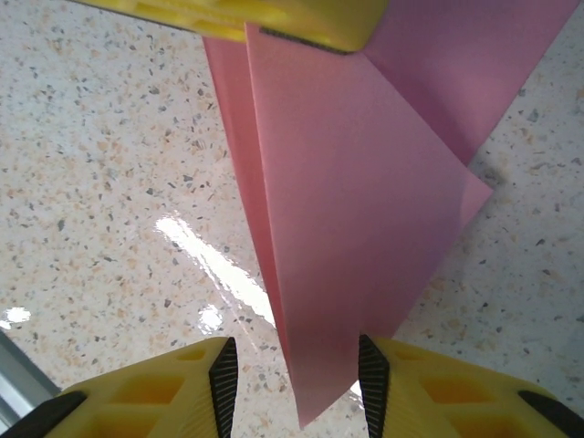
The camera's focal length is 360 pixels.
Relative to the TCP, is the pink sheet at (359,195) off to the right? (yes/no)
Yes
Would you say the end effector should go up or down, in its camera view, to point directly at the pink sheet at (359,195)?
Up
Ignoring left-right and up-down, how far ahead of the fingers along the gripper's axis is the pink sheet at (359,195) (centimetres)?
3.5 cm
